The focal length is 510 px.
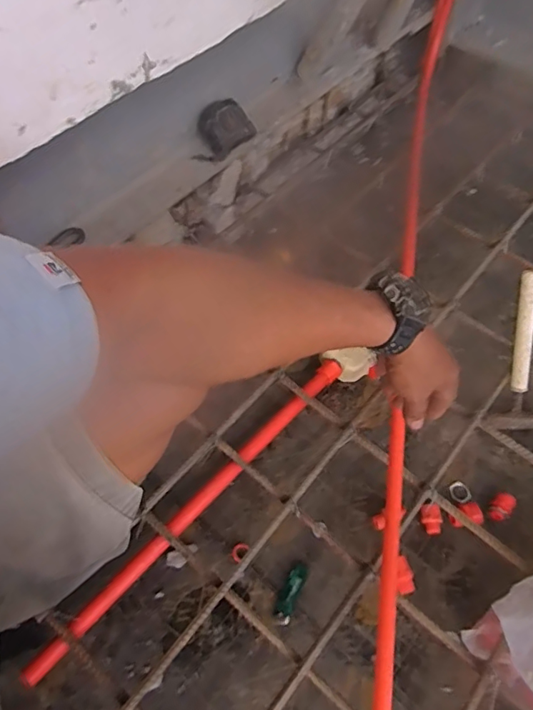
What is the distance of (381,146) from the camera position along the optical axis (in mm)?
1273

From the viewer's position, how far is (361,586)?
68.5cm

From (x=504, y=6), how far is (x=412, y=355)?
1149mm

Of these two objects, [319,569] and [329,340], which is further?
[319,569]

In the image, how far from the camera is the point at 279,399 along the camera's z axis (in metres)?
0.919

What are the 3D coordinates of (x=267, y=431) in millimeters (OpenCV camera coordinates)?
(2, 121, 817)

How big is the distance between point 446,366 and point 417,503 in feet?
1.068

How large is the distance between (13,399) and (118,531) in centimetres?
28.0

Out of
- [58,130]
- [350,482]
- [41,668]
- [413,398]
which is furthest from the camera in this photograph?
[350,482]

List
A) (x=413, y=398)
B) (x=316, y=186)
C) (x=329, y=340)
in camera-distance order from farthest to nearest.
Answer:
(x=316, y=186), (x=413, y=398), (x=329, y=340)

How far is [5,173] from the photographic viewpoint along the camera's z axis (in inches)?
26.59

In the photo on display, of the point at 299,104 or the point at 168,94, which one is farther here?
the point at 299,104

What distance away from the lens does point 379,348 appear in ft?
1.481

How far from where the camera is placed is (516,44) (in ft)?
4.010

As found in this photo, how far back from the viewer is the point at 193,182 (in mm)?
893

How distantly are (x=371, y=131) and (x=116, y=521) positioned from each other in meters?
1.171

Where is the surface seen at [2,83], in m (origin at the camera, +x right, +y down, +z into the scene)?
(-0.256, -0.263, 0.499)

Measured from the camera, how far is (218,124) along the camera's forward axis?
0.876m

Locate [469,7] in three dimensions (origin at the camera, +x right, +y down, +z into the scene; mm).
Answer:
(483, -825, 1223)

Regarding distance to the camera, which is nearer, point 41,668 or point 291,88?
point 41,668

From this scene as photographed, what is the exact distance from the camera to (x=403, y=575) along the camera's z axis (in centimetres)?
72.8

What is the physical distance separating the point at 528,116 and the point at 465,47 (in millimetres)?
236

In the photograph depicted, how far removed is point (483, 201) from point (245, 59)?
2.025 ft
